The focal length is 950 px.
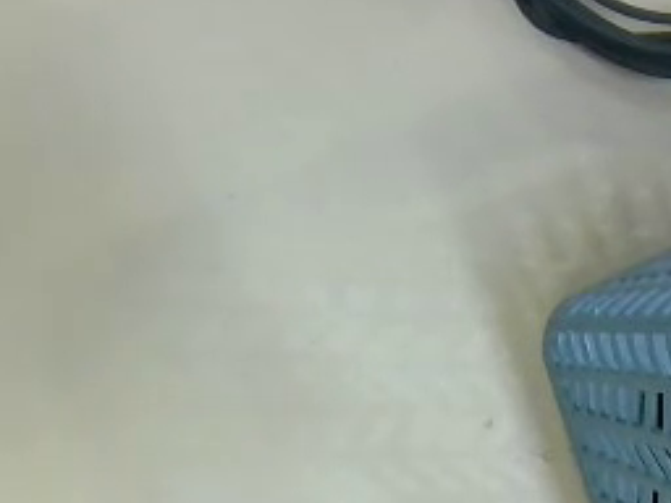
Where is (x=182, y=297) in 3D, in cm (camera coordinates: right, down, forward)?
(-5.1, 1.5, 31.3)

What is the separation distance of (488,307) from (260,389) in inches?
3.37

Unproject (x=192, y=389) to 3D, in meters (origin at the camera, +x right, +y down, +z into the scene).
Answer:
(-0.048, 0.046, 0.313)

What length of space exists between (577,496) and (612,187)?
0.115m

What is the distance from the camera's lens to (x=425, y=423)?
32.8 cm

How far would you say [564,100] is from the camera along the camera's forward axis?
0.343 meters

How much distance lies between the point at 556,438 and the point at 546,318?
0.146 feet

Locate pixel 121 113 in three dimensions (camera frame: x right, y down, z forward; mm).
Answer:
(-71, -47, 311)

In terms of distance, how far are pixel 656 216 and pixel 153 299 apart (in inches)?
7.46

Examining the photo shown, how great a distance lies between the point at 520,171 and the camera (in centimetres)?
33.8

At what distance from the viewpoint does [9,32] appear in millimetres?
305

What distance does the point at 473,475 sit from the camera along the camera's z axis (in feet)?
1.085

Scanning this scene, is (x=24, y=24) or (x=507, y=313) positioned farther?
(x=507, y=313)

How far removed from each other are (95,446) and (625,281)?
190mm

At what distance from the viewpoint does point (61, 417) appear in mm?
304

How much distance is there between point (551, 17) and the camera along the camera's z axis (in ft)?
1.092

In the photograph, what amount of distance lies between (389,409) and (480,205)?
0.079m

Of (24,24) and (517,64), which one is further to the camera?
(517,64)

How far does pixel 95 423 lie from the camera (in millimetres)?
306

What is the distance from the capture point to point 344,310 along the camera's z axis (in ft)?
1.061
